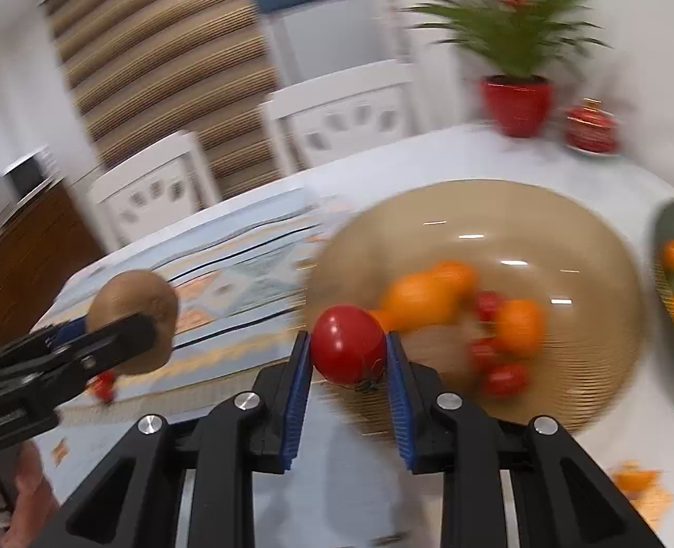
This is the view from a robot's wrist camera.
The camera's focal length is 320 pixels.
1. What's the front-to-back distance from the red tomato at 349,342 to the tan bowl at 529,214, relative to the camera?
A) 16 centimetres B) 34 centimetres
A
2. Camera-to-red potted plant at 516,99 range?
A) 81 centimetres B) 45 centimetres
B
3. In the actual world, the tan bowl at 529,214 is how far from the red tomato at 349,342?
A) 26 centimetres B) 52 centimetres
A
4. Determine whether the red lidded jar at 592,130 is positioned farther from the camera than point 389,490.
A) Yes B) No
A
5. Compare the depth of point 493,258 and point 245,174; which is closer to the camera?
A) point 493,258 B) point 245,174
A
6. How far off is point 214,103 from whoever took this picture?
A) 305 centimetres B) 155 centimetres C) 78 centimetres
B
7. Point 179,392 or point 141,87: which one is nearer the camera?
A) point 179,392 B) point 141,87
A
